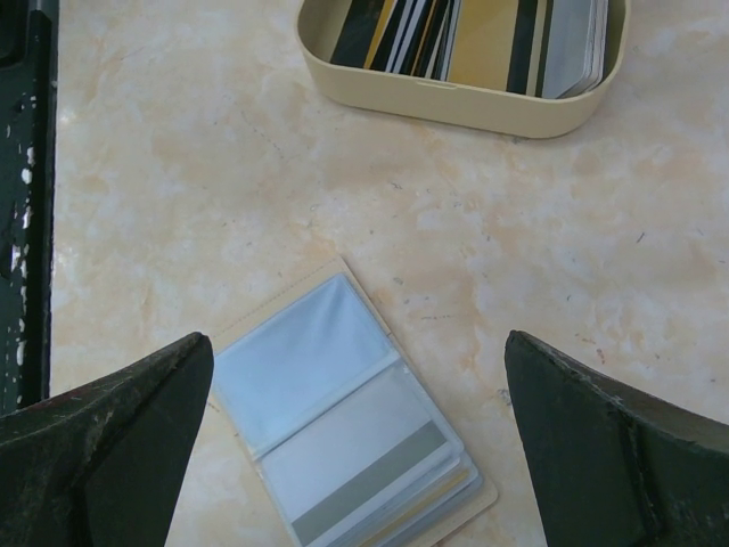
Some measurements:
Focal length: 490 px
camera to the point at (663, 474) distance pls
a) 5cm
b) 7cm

b

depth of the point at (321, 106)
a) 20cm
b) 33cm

b

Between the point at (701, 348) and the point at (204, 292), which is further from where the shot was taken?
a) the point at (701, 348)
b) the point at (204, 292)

b

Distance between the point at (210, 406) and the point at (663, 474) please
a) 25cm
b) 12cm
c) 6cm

a

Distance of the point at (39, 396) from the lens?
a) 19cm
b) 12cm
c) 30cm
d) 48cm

c

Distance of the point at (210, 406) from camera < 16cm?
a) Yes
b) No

b

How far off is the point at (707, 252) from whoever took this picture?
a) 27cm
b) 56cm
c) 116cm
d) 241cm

a

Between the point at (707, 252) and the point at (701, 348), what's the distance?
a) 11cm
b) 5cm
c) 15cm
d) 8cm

b

